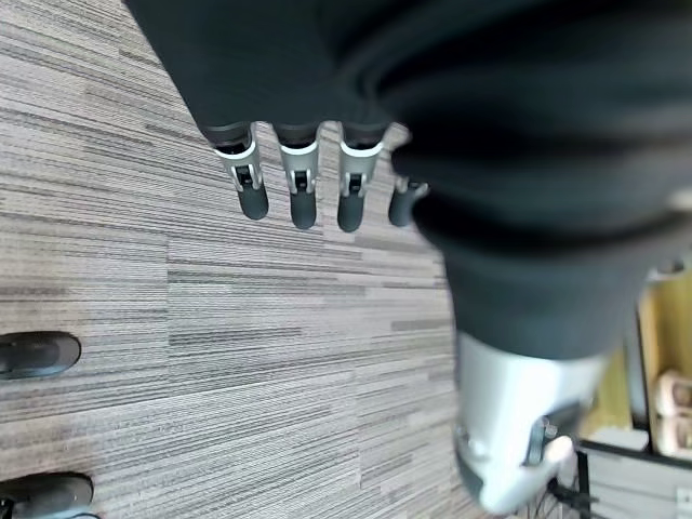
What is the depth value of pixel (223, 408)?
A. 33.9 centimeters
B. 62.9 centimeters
B.
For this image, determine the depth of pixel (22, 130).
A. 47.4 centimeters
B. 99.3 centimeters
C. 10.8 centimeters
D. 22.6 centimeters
A.
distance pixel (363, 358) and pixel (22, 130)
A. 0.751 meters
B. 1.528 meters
A.
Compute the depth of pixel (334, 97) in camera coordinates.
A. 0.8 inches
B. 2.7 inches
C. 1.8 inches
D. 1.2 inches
B.
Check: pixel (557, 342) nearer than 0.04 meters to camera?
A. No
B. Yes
A.
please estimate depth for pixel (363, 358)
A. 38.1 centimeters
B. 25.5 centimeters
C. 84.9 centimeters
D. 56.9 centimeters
C.
